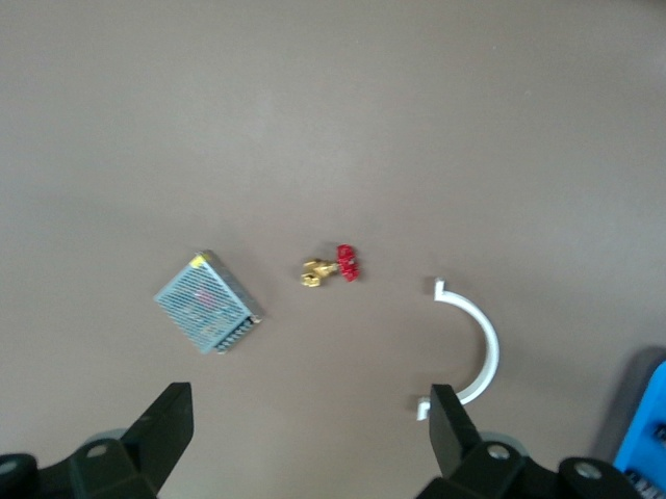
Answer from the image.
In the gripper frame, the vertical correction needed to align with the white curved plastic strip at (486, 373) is 131 mm down.
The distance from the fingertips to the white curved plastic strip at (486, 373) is 442 mm.
